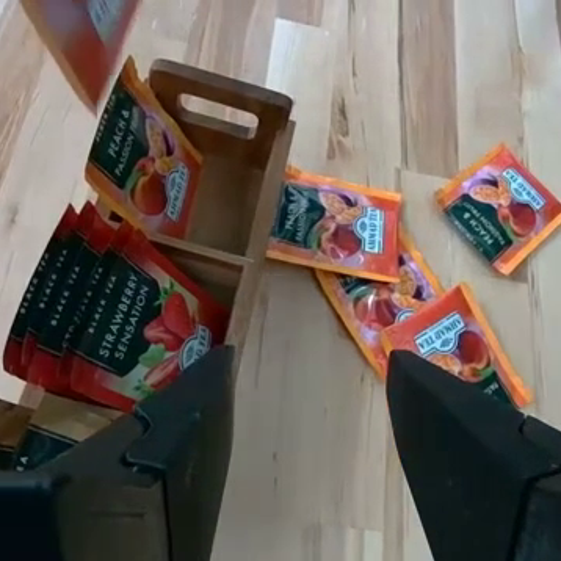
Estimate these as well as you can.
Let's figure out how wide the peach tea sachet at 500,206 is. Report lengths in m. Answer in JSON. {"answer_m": 0.06}
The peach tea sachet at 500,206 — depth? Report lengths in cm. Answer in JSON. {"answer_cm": 32}
